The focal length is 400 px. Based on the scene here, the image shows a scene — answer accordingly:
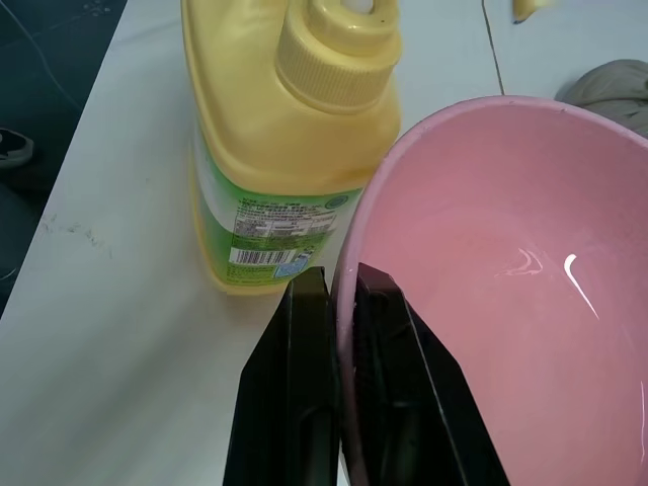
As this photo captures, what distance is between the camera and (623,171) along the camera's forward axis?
12.0 cm

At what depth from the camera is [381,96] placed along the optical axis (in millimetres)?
109

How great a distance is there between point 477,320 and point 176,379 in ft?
0.478

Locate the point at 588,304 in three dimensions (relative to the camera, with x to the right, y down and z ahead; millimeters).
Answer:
(98, 23, 144)

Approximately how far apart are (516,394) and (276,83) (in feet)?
0.411

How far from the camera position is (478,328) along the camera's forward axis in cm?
13.7

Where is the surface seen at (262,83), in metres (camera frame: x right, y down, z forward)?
(-0.016, -0.044, 0.110)

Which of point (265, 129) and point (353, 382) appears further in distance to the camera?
point (265, 129)

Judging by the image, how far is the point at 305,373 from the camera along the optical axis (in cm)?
6.1

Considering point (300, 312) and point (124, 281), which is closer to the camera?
point (300, 312)

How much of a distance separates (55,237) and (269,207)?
15.1 centimetres

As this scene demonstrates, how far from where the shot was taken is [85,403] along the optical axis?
18.7cm

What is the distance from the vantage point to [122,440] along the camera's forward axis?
0.184 m

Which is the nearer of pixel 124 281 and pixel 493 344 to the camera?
pixel 493 344

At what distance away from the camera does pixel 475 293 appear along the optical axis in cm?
13.8

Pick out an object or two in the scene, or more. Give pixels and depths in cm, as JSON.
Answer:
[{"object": "bottle", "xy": [273, 172], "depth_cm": 11.8}]

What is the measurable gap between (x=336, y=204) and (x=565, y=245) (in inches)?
3.30

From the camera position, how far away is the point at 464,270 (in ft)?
0.451
